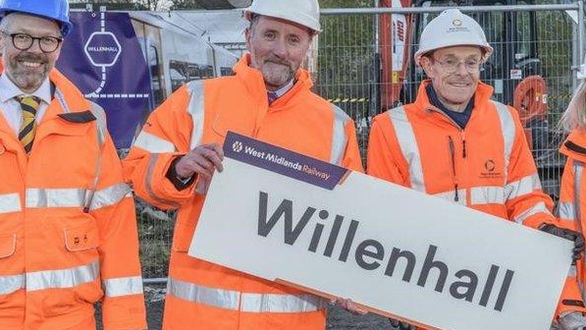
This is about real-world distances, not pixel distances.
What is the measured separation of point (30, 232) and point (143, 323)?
60 centimetres

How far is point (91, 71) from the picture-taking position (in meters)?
7.63

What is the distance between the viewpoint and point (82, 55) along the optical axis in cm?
762

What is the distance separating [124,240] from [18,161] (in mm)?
516

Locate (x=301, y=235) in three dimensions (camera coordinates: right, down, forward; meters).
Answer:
(0.04, 0.28, 3.29)

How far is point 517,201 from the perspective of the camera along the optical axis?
369 centimetres

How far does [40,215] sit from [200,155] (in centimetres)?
63

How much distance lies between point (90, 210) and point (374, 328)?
4.02 meters

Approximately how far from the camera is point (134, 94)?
7690mm

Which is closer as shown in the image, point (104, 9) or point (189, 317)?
point (189, 317)

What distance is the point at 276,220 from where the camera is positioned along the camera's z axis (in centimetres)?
329

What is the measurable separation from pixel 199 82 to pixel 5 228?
2.97ft

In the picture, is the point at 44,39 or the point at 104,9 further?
the point at 104,9

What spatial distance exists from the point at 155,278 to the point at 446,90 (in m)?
5.12

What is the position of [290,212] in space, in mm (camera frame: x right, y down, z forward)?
(-11, 187, 3292)

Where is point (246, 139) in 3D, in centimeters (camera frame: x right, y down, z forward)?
(-17, -9, 318)

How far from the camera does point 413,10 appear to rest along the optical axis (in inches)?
306

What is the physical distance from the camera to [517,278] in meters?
3.38

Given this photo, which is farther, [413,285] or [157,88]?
[157,88]

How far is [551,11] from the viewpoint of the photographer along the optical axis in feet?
26.4

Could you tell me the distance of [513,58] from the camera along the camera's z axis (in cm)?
838
